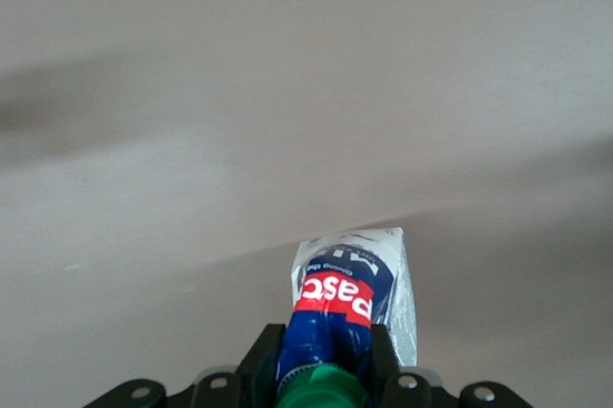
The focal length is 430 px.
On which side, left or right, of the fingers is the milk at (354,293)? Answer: Easy: right.
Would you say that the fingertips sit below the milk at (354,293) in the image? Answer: Yes.
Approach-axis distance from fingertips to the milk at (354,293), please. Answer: 0.008m or so.
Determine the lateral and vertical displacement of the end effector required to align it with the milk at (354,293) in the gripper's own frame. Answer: Go 0.012m right and 0.026m up.
